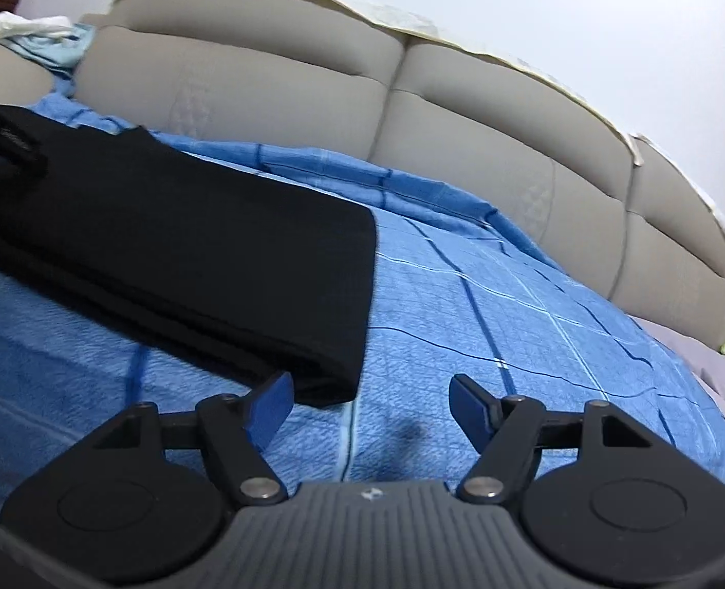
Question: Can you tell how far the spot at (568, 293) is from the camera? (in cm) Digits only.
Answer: 50.4

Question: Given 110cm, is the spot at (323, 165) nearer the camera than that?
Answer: Yes.

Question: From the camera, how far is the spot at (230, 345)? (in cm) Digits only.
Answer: 16.5

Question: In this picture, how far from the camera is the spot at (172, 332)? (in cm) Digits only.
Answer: 16.7

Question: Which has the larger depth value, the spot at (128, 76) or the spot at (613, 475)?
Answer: spot at (128, 76)

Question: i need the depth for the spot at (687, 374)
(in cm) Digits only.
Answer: 38.5

